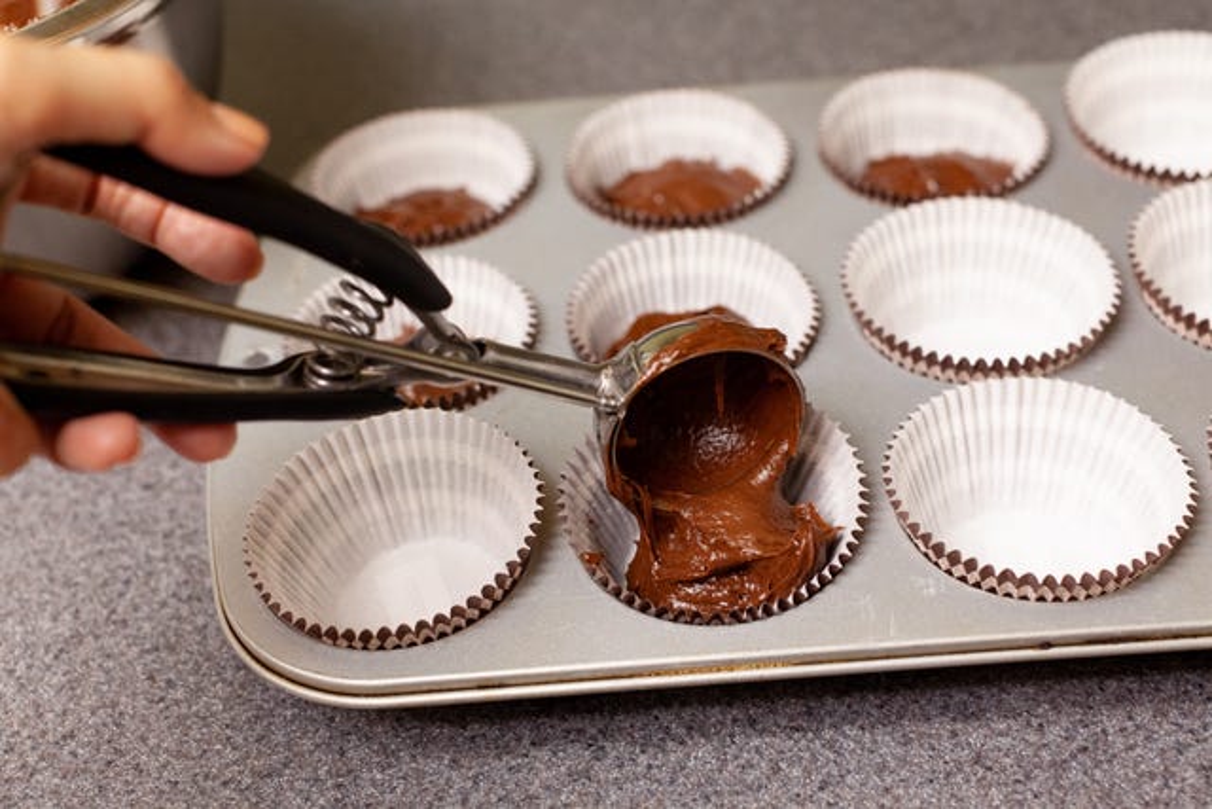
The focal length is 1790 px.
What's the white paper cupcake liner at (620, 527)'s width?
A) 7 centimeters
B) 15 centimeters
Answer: A
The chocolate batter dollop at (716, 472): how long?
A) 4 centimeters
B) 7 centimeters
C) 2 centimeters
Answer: B
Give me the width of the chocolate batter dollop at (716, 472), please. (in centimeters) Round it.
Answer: 4 centimeters.
